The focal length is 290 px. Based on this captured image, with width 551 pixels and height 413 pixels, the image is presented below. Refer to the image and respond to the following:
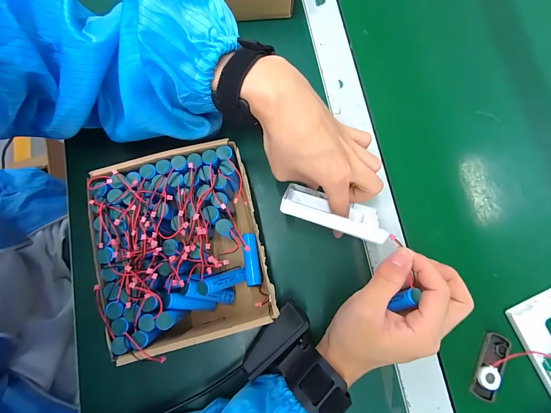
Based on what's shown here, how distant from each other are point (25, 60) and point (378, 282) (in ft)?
1.011

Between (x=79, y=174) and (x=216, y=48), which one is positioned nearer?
(x=216, y=48)

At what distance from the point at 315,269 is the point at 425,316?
0.115 meters

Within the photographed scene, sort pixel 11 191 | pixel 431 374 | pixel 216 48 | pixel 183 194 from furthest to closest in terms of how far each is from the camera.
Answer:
pixel 11 191, pixel 431 374, pixel 183 194, pixel 216 48

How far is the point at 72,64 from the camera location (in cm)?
23.1

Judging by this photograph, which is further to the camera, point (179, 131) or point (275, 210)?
point (275, 210)

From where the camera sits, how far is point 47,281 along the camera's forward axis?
1.158 feet

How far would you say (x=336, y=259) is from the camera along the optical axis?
0.302 meters

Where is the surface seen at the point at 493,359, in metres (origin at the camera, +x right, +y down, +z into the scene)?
(0.212, 0.149, 0.280)

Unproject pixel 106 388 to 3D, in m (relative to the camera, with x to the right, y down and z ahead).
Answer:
(-0.164, 0.177, 0.280)

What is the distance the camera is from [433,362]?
0.923 ft

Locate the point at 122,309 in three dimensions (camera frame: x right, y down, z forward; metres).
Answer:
(-0.126, 0.085, 0.236)

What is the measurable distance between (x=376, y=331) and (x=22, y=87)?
329mm

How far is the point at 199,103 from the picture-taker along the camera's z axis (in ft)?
0.786

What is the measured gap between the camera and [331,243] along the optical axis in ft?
1.001

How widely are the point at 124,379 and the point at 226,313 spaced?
0.398 feet

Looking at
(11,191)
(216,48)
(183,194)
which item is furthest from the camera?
(11,191)

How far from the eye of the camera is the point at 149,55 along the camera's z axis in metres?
0.201

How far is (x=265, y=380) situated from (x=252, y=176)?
19.5 cm

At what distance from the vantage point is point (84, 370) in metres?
0.284

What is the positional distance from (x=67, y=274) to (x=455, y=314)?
0.454 meters

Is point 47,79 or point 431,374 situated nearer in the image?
point 47,79

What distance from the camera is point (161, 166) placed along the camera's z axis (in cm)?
26.1
